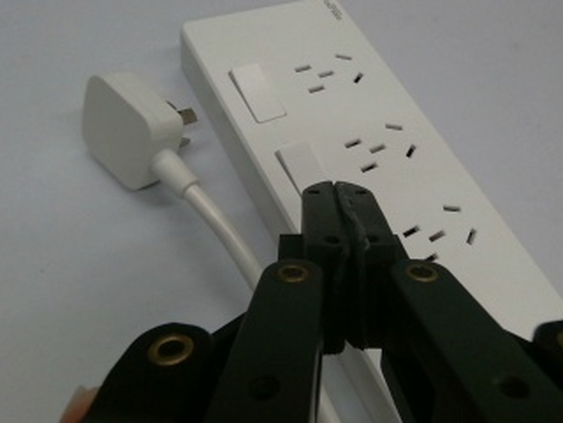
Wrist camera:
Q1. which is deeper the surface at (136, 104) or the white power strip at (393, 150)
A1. The white power strip at (393, 150).

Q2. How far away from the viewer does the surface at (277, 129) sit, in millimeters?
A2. Roughly 158 mm.

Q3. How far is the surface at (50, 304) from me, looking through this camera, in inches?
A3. Roughly 5.6 in.

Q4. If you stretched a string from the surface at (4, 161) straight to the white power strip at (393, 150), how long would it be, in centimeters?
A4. Roughly 16.0 cm.

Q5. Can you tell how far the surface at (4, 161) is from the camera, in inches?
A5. Roughly 6.4 in.

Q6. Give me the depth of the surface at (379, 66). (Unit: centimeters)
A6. Roughly 18.3 cm.

